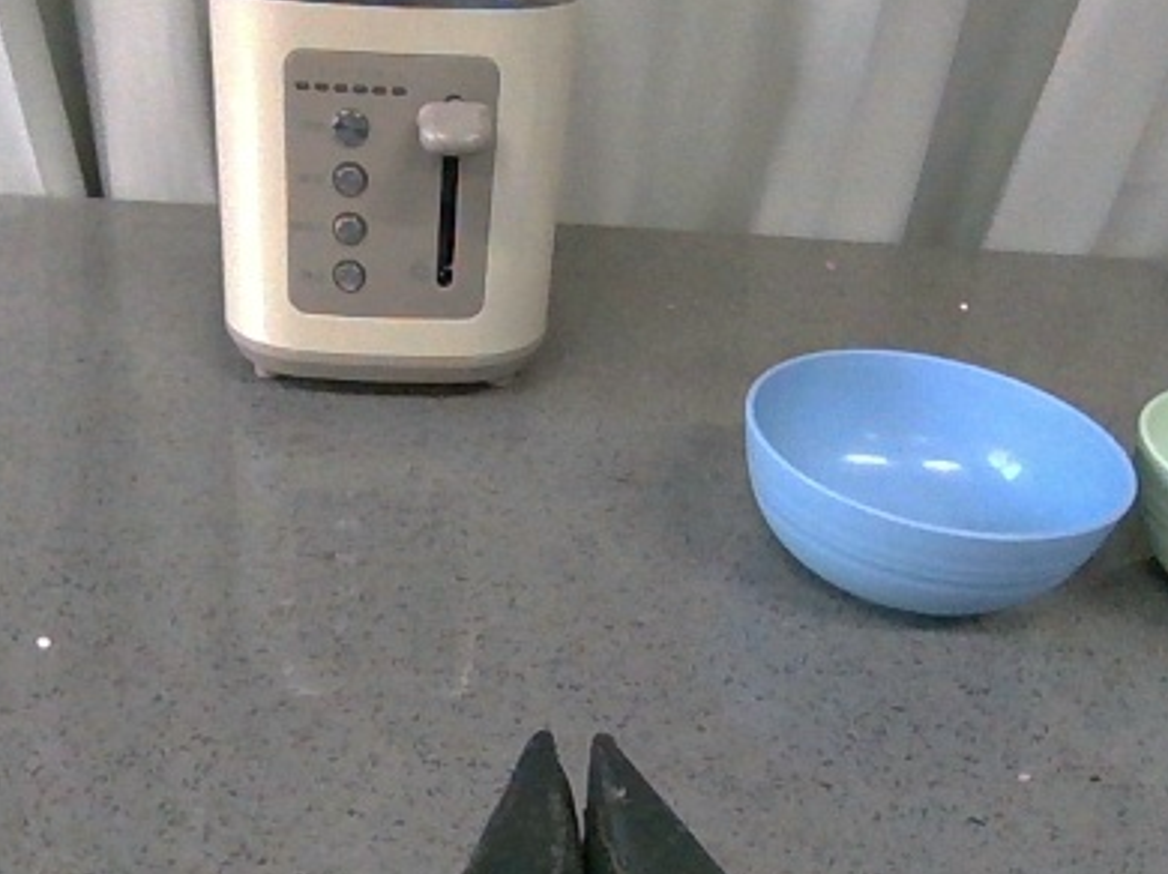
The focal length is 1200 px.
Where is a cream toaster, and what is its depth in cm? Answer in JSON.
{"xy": [393, 43], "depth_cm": 46.0}
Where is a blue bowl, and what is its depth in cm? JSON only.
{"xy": [926, 480], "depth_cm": 48.0}
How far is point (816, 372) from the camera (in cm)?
47.7
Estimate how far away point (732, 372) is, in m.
0.594
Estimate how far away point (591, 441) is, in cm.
52.7
